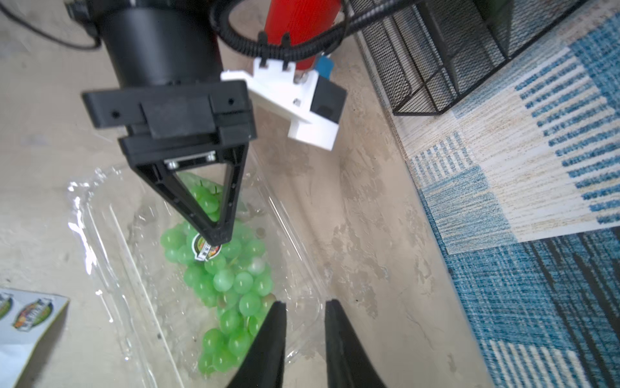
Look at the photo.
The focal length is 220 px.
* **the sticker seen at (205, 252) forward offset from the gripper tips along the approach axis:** 9.8 cm
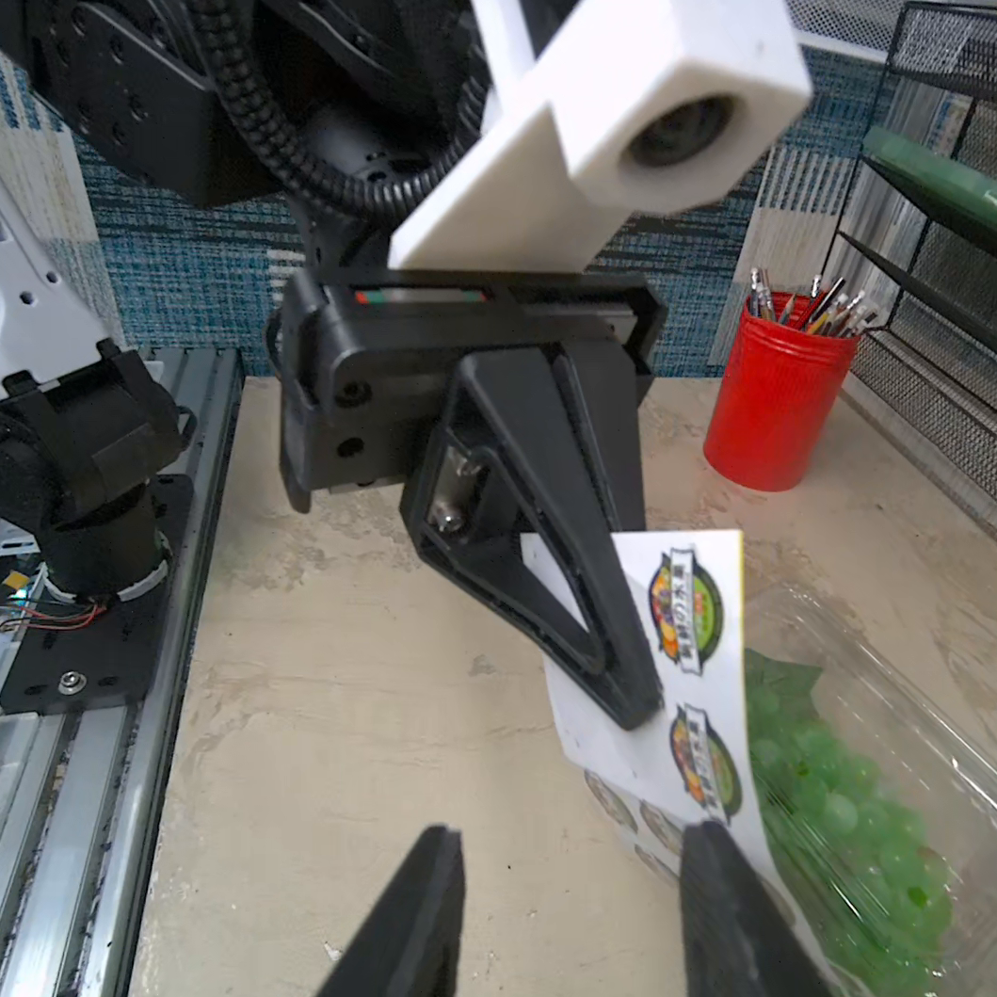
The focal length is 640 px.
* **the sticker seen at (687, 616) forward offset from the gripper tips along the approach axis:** 4.0 cm
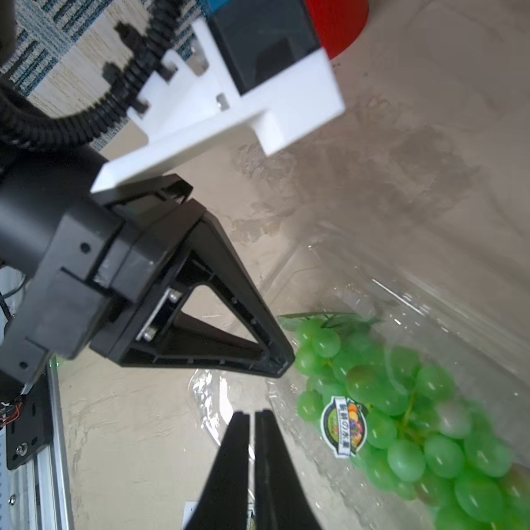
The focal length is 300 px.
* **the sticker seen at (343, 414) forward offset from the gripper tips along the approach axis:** 3.5 cm
